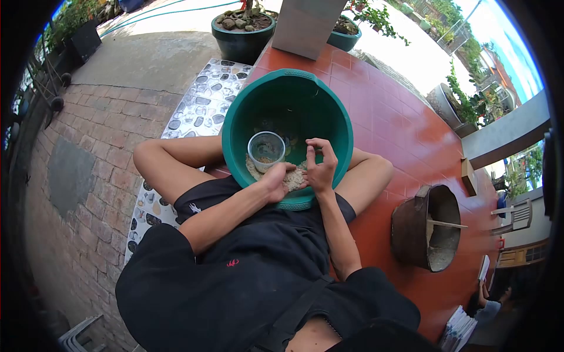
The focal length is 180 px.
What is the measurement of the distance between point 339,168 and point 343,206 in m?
0.110

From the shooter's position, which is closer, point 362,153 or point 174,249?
point 174,249

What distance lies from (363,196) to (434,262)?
0.519 metres

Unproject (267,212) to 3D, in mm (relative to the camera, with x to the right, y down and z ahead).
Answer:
(-29, 86, 414)

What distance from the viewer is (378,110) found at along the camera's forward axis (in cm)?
80.0

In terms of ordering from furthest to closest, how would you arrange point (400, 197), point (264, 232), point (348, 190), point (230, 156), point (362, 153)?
point (400, 197) > point (362, 153) > point (348, 190) > point (230, 156) > point (264, 232)

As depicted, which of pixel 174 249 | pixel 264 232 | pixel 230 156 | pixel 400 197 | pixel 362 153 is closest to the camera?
pixel 174 249

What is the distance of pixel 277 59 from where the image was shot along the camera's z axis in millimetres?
785

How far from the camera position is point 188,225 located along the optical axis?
13.80 inches

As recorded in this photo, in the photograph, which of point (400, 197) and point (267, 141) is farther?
point (400, 197)

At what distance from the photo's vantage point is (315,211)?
47.4 cm

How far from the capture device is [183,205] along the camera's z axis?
1.377 feet

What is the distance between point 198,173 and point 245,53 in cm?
77.4

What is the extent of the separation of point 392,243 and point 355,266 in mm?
343

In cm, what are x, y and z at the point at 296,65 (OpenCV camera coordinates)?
(8.0, -55.7, 79.4)

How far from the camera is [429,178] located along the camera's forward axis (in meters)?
0.814

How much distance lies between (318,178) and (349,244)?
0.192 meters

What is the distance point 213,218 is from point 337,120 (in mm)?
411

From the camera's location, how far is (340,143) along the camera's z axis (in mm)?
486

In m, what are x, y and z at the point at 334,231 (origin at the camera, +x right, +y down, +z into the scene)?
(0.135, 0.140, 0.422)

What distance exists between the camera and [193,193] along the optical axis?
0.431 m

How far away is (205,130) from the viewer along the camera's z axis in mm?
742
